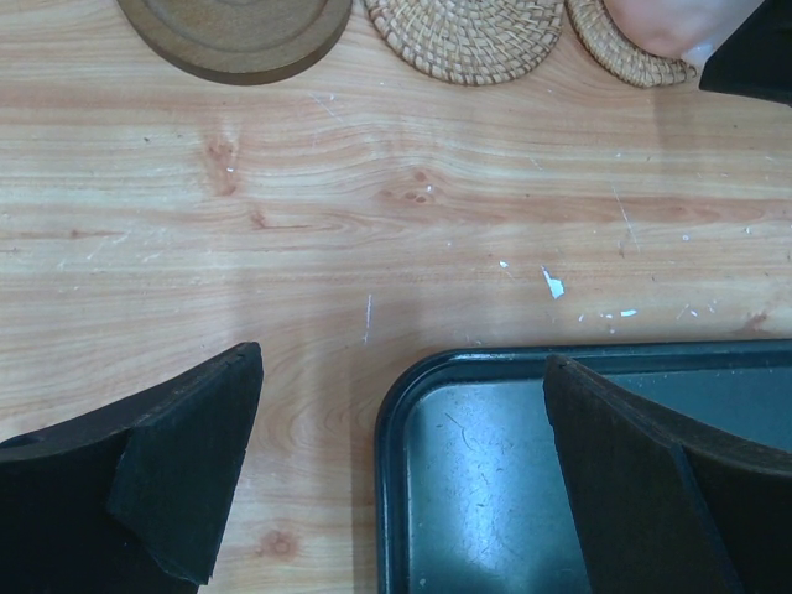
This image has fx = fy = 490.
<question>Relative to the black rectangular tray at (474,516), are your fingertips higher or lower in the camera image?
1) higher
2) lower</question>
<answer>1)</answer>
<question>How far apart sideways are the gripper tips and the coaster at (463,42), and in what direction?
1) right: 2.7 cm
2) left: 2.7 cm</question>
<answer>1)</answer>
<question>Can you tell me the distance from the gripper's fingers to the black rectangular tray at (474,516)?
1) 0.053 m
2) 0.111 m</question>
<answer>2)</answer>
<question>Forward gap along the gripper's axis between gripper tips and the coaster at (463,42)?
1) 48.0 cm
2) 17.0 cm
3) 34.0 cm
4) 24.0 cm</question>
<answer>2)</answer>
